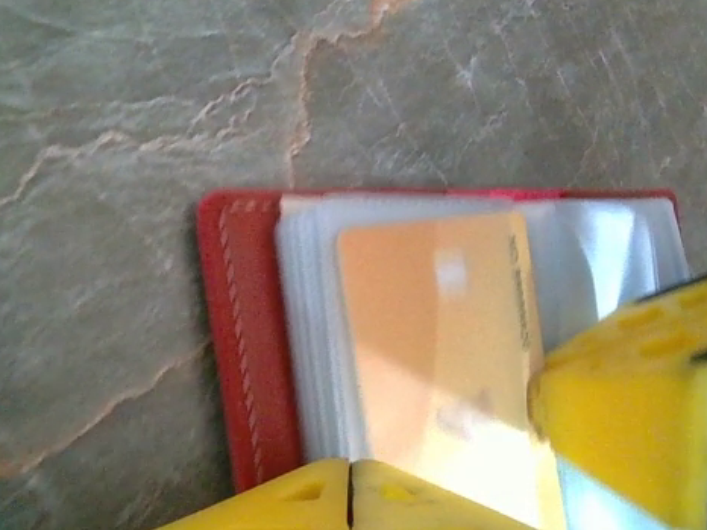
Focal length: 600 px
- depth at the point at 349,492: 8 cm
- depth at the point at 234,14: 11 cm
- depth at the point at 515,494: 12 cm
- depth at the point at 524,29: 16 cm
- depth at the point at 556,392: 13 cm
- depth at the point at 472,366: 12 cm
